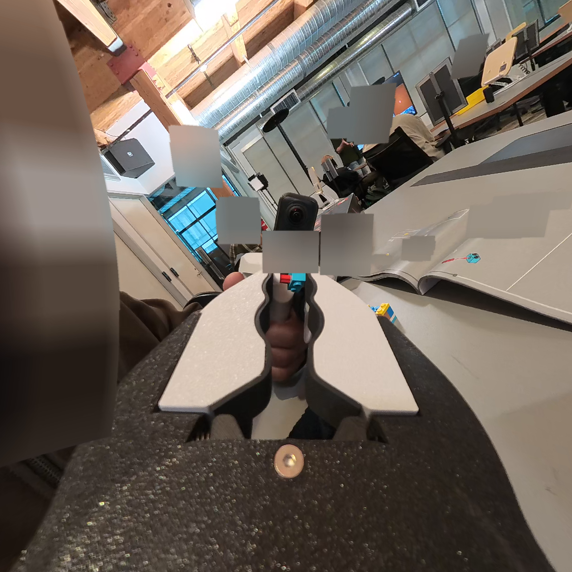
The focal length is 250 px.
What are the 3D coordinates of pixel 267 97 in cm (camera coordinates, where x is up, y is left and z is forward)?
(337.4, 34.9, 449.0)

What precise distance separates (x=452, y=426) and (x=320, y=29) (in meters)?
5.546

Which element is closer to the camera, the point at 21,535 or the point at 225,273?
the point at 21,535

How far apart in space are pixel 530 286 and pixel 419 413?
0.176 metres

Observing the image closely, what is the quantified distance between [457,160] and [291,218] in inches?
22.92

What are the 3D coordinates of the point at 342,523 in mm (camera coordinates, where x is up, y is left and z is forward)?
(-41, -10, 42)

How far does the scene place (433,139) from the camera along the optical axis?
2.034m

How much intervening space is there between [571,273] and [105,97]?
377.7cm

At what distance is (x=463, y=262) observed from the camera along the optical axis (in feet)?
0.702

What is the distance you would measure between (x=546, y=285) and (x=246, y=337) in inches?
8.14

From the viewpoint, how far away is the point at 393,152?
6.413 feet

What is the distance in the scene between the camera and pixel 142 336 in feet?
1.091

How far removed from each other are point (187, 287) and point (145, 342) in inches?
135.74

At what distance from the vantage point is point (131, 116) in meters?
3.573

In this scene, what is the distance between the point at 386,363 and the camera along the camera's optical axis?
2.99 inches

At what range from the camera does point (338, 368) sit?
7.4 cm

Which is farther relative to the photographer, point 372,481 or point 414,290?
point 414,290

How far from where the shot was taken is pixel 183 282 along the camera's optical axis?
3544 mm

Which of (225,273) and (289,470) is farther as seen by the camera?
(225,273)

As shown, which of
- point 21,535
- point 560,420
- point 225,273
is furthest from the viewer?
point 225,273

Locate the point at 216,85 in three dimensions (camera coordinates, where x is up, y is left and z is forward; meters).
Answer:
(3.438, 1.208, 4.312)

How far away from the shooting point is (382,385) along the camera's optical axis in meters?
0.069

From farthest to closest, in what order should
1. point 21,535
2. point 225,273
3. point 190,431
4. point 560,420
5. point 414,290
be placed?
point 225,273, point 414,290, point 21,535, point 560,420, point 190,431
